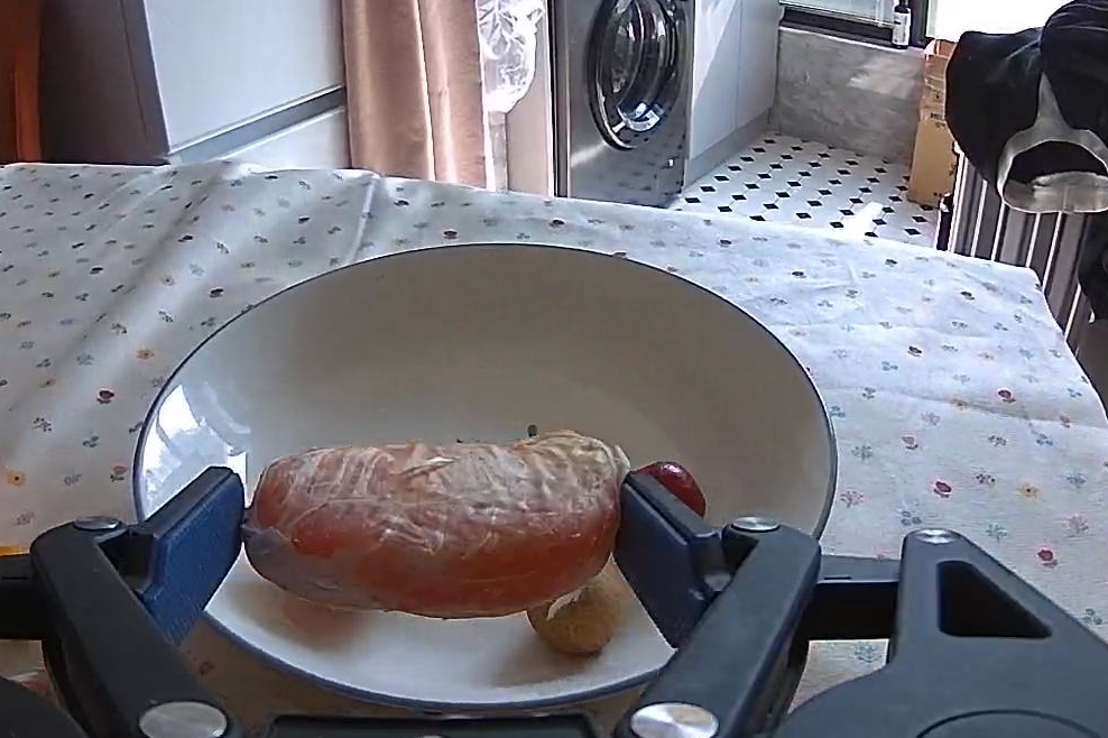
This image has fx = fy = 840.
[request] distance camera the peeled segment seen at (459, 531)
(Unit: centimetres) Round it.
[reply] 12 centimeters
[request] What would the peeled segment seen at (459, 531) measure tip to tip? (Unit: centimetres) Round it.
[reply] 6 centimeters
